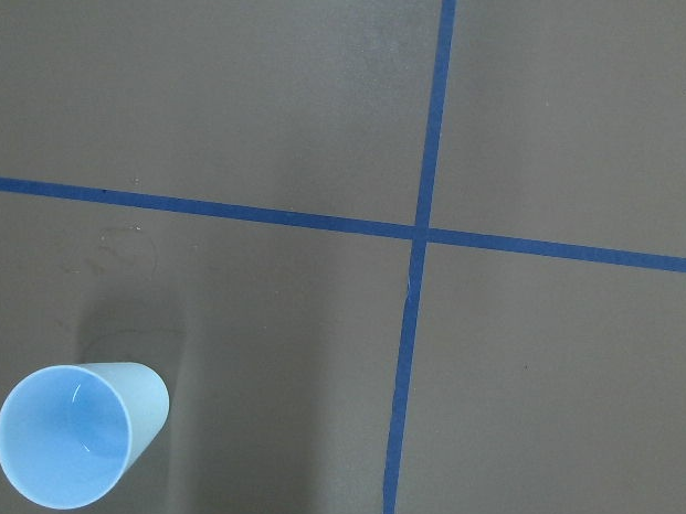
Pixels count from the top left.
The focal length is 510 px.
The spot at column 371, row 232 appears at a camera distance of 363 millimetres.
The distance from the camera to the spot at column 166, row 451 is 363 millimetres.
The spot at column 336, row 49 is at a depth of 369 millimetres.
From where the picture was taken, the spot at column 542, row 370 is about 356 millimetres away.
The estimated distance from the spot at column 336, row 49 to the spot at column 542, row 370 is 272 millimetres.
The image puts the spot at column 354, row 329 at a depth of 361 millimetres.
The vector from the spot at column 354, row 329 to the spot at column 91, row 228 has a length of 203 millimetres.
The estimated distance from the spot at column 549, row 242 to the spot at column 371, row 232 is 126 millimetres.
